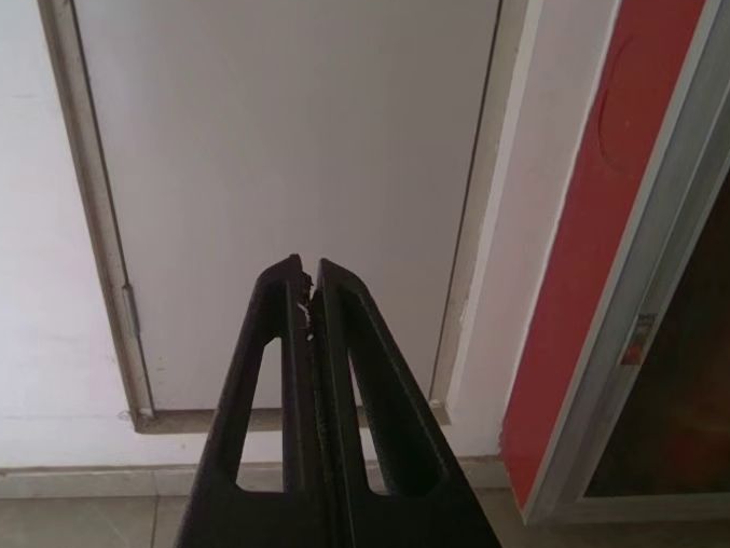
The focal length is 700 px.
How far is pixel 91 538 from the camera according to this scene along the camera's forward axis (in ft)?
4.040

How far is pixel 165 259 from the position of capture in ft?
3.410

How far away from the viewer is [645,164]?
816 mm

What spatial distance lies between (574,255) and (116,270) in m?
0.655

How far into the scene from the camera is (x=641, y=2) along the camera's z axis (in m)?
0.823

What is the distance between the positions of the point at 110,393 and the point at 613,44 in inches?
35.66

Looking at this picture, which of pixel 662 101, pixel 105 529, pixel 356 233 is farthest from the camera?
pixel 105 529

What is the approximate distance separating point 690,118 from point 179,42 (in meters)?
0.566

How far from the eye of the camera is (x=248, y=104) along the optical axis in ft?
2.989

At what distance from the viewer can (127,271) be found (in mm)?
1044

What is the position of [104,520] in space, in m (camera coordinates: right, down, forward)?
(-0.499, 0.472, 1.260)

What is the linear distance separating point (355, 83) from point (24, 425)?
2.755 ft

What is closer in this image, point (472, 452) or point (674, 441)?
point (674, 441)

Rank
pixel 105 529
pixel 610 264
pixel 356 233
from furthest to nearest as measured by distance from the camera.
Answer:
pixel 105 529 → pixel 356 233 → pixel 610 264

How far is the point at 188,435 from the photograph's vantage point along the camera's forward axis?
124.0cm

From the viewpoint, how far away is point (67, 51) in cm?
83.2

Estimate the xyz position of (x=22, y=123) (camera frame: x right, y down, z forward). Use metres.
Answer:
(-0.438, -0.195, 0.847)

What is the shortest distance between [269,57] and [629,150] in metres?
0.432

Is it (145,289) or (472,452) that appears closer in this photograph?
(145,289)

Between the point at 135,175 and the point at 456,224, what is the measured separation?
470 mm

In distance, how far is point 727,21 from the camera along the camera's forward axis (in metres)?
0.708

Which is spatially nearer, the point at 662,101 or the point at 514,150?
the point at 662,101

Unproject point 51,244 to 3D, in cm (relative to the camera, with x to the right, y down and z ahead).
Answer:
(-45.5, -4.5, 96.2)
